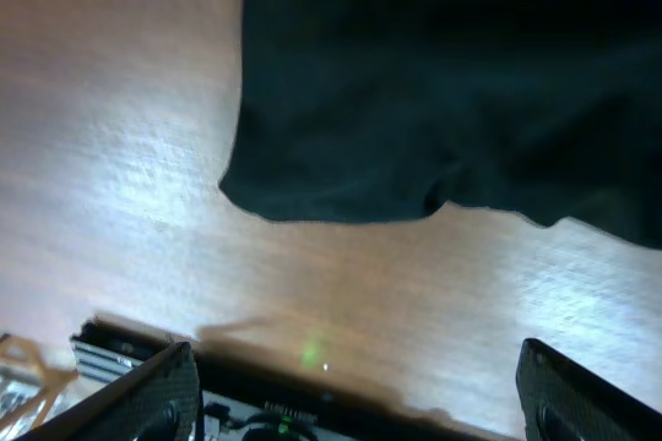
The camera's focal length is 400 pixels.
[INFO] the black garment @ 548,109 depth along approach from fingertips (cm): 7.9
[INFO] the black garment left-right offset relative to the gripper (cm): 7.0 right
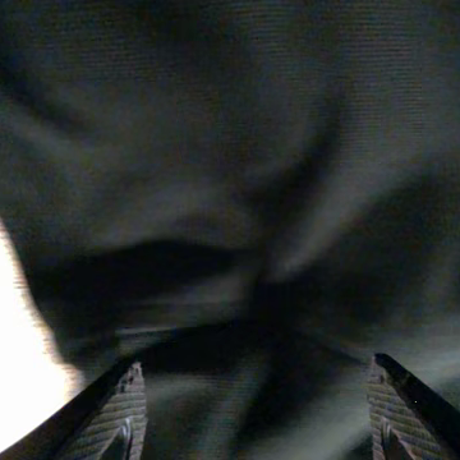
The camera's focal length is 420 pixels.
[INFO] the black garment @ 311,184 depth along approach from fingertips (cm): 3.5
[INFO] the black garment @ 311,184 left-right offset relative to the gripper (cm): 1.5 right
